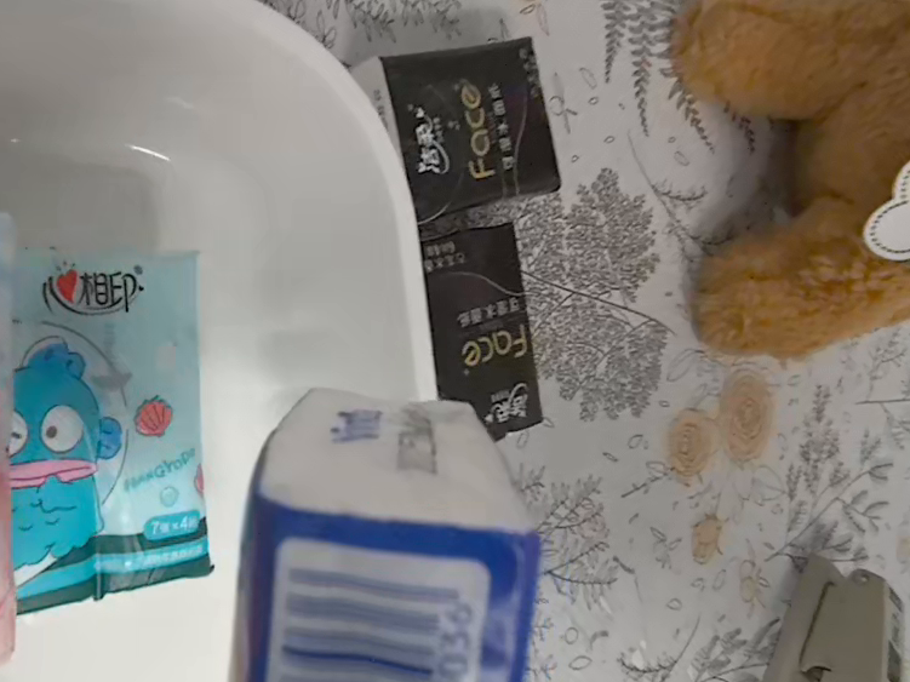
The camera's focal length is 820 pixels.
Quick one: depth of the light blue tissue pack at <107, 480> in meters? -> About 0.180 m
